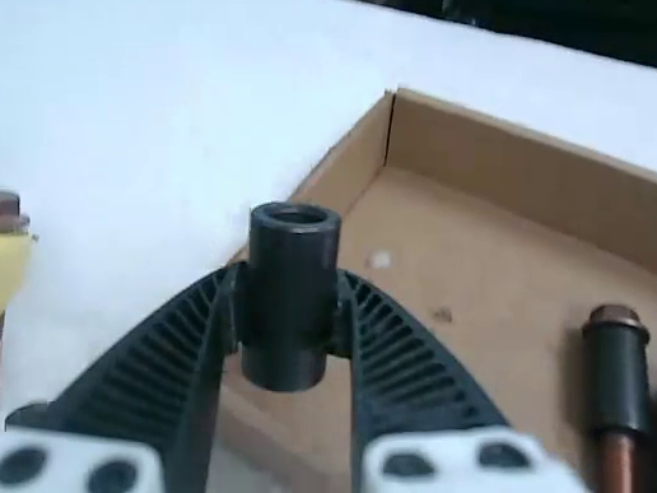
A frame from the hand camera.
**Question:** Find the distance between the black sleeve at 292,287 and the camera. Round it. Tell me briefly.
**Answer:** The camera sees the black sleeve at 292,287 at a depth of 12 cm.

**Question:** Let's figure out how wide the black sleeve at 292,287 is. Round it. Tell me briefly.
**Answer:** To grasp the black sleeve at 292,287, the gripper must open about 2 cm.

